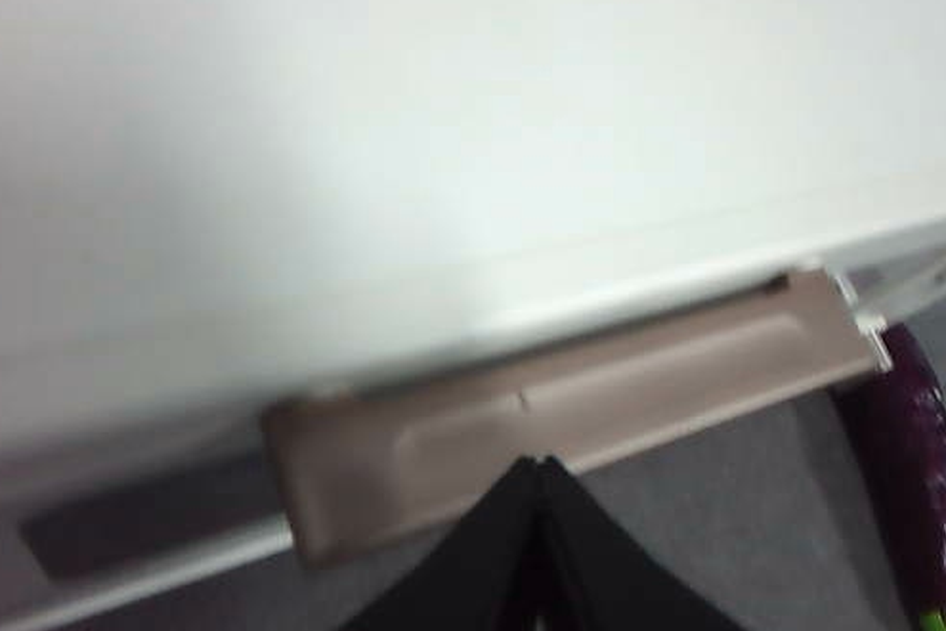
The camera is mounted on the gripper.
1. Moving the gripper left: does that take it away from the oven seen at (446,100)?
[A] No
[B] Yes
[A]
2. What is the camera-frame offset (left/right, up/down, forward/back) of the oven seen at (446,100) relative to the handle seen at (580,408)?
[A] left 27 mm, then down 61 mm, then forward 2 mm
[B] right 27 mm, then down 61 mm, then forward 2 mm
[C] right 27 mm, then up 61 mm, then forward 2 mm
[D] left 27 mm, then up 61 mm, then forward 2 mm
[D]
